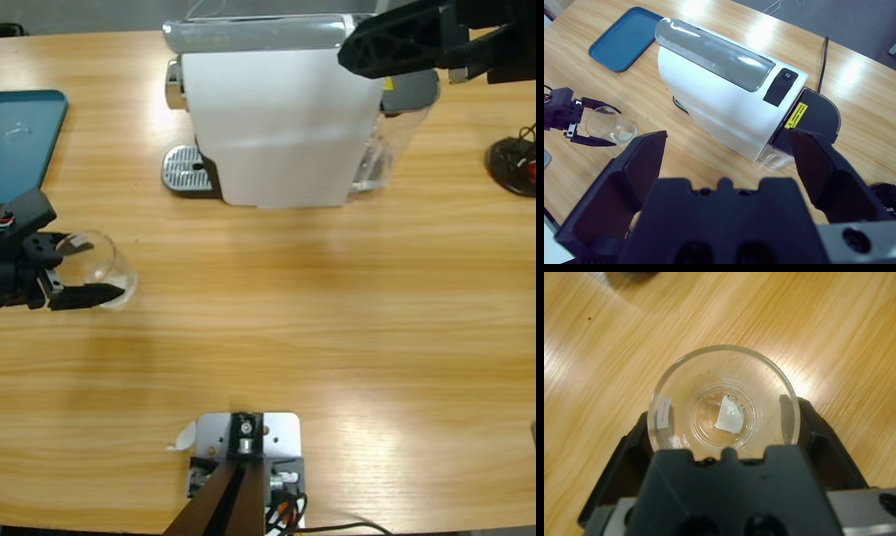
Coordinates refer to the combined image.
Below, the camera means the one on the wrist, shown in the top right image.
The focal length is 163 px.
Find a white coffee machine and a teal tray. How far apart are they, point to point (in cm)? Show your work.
White coffee machine: at (720, 99), depth ≈ 20.9 cm
Teal tray: at (626, 39), depth ≈ 50.7 cm
Offset across the image ≈ 40.1 cm
Depth offset = 50.7 - 20.9 = 29.8 cm
Distance = √(offset across the image² + depth offset²) = √(40.1² + 29.8²) = 50.0 cm
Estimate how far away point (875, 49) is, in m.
1.299
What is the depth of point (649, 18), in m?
0.524
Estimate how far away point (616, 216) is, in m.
0.071
